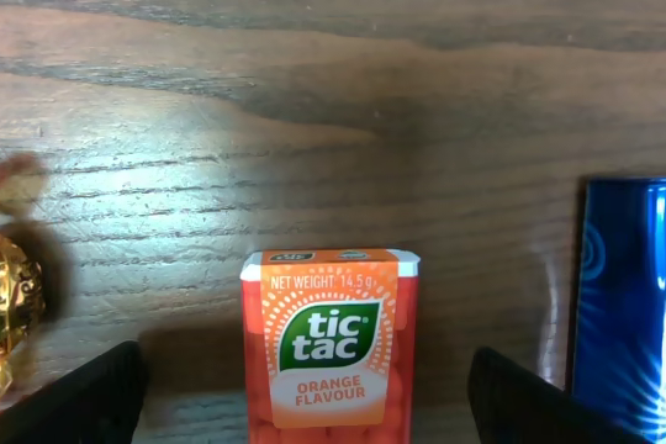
To put the blue pack at the image centre by turning the camera, should the camera turn right or left? Right
To get the blue pack more centred, should the arm rotate the camera a bit left? No
